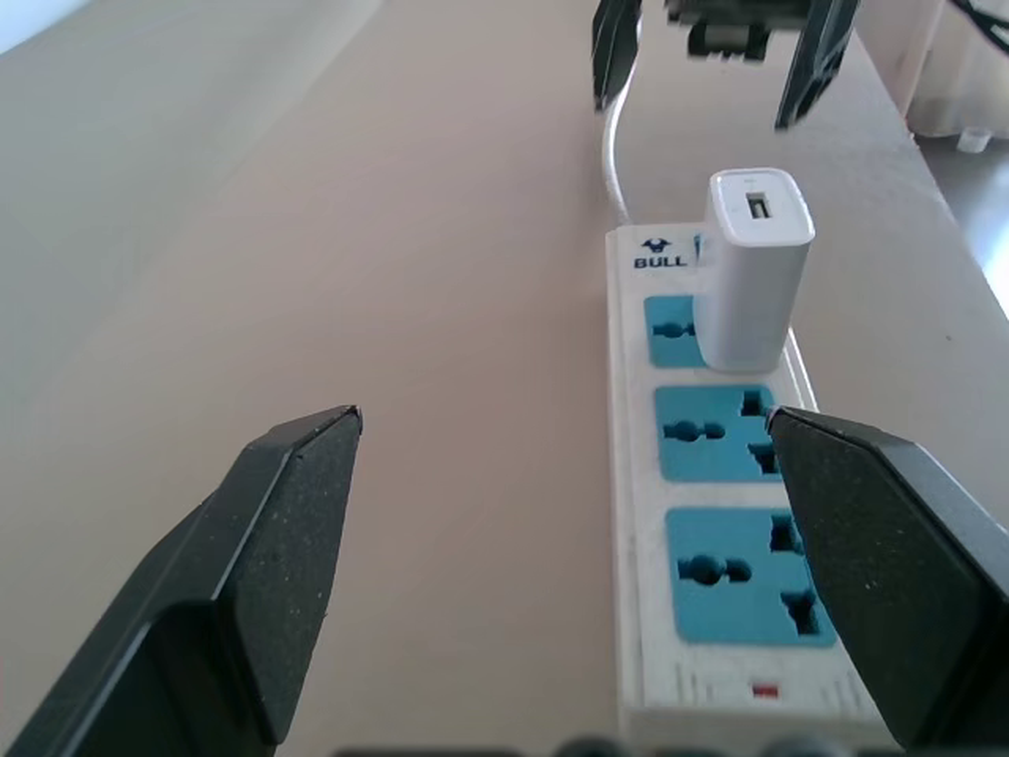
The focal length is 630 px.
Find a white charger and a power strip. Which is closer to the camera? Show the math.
White charger: pixel (759, 224), depth ≈ 15.7 cm
Power strip: pixel (733, 694), depth ≈ 12.1 cm
Comparison: 12.1 < 15.7
Answer: power strip
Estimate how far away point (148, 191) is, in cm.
38.0
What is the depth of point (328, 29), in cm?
55.3
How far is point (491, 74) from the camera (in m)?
0.438
